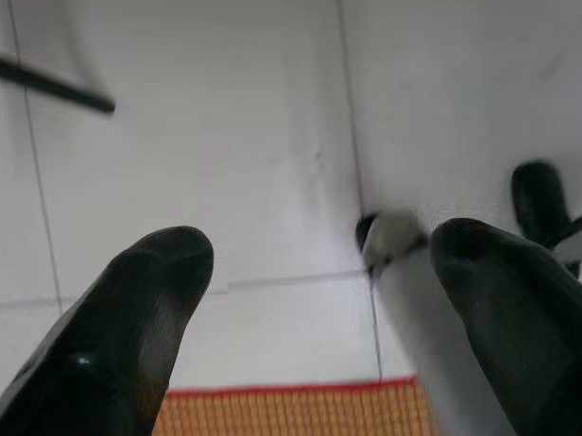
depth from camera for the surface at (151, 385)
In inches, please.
2.8 in, roughly.
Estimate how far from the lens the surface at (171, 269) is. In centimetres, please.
7.9 cm.
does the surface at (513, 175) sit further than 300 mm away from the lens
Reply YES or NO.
YES
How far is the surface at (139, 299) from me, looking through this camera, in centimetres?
It's 6.7 cm away.
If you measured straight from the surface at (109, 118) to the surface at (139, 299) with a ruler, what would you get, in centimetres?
Around 71.3 cm, point to point.
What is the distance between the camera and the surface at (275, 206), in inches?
Its depth is about 25.1 in.
